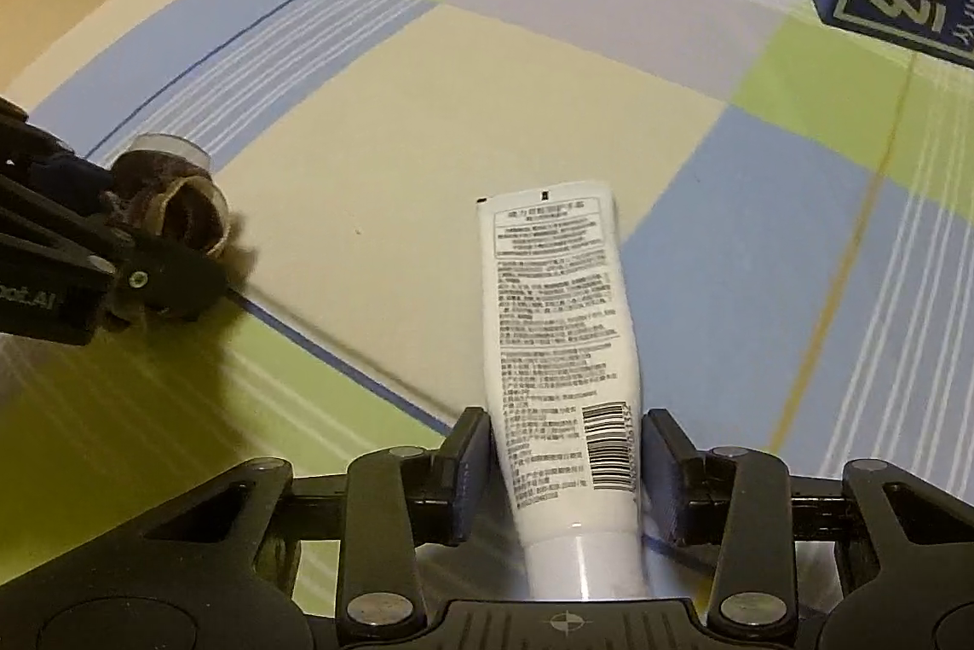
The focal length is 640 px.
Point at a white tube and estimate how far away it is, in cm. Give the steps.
Pixel: (564, 356)
Opposite edges: (485, 398), (641, 387)
Apparent size = sqrt((641 - 485)**2 + (398 - 387)**2) = 156 px
Physical size ~ 3.7 cm
Depth = focal length * physical size / apparent size = 640 * 3.7 / 156 = 15.2 cm
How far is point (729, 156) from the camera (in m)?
0.23
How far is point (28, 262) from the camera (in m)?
0.09
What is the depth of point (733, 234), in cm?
21.3
